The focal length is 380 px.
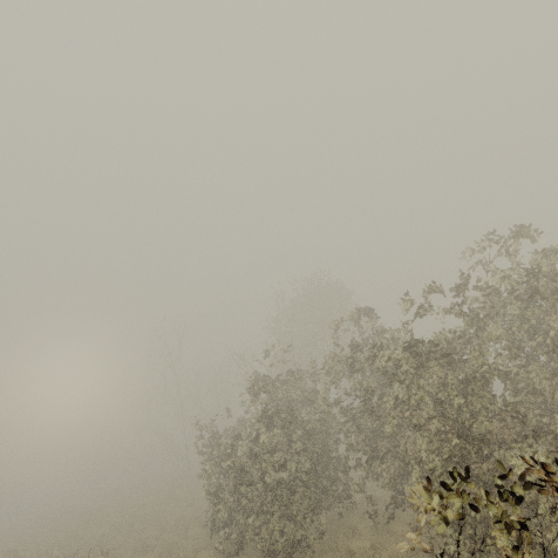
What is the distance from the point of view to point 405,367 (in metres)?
9.59

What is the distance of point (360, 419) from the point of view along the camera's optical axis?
1373cm

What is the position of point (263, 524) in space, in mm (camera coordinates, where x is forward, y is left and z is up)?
(13297, 555, -8175)

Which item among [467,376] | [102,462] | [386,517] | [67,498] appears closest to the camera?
[467,376]

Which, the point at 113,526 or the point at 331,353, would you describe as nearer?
the point at 331,353

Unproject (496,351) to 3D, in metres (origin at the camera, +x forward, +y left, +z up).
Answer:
(11.40, -6.38, -2.08)

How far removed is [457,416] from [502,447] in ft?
3.35

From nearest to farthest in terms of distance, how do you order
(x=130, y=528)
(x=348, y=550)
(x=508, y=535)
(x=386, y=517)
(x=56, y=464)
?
(x=508, y=535)
(x=348, y=550)
(x=386, y=517)
(x=130, y=528)
(x=56, y=464)

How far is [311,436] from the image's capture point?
14.4 metres

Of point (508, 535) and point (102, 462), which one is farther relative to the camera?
point (102, 462)

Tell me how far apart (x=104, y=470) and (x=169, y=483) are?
98.7 feet

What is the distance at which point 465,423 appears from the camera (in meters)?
8.66

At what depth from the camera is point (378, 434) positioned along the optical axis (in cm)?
1320

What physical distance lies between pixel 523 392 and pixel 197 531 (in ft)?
53.7

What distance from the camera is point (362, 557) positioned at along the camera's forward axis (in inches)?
469

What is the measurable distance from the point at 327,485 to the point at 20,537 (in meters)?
32.7

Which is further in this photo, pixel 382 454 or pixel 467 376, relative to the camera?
pixel 382 454

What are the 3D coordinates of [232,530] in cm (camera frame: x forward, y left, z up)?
(1462, 173, -921)

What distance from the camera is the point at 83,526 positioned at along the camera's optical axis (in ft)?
94.8
